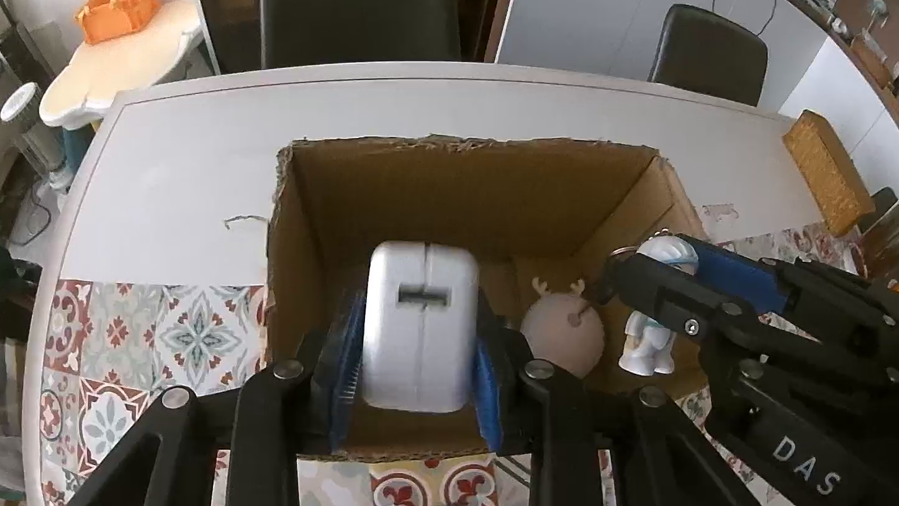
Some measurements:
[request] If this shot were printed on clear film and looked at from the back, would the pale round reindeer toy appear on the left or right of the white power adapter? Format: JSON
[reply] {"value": "left"}
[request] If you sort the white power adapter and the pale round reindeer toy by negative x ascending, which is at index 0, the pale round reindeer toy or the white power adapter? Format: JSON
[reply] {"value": "the pale round reindeer toy"}
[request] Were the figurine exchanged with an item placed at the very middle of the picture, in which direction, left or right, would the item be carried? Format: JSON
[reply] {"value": "right"}
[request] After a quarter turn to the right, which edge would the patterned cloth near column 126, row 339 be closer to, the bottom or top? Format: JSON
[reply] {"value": "top"}
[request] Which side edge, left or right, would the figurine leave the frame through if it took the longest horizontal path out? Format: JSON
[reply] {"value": "left"}
